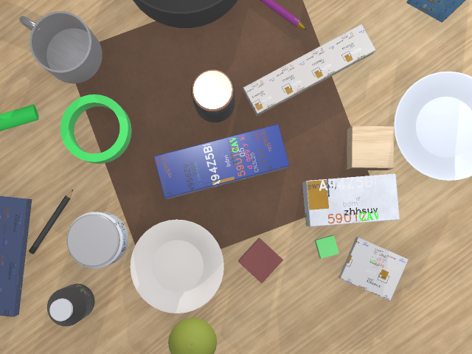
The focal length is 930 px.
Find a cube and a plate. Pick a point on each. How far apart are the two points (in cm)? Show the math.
Cube: pixel (327, 246), depth ≈ 139.4 cm
Plate: pixel (177, 266), depth ≈ 141.6 cm
Difference in the image plane ≈ 22.7 cm
Depth difference = 141.6 - 139.4 = 2.2 cm
Distance = √(difference in the image plane² + depth difference²) = √(22.7² + 2.2²) = 22.8 cm
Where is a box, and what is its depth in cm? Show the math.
Position in the image: (221, 161)
Edges: (159, 178), (283, 145)
Size in pixels = √((283 - 159)² + (178 - 145)²) = 128 px
Physical size ≈ 18.5 cm
Distance = focal length · physical size / size in pixels = 930 · 18.5 / 128 = 134.4 cm
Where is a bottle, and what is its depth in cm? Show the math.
Position in the image: (70, 304)
Edges: (62, 288), (79, 321)
Size in pixels = √((79 - 62)² + (321 - 288)²) = 37 px
Physical size ≈ 5.2 cm
Distance = focal length · physical size / size in pixels = 930 · 5.2 / 37 = 130.7 cm
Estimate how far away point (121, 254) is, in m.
1.382
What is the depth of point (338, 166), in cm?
142.7
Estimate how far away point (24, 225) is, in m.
1.392
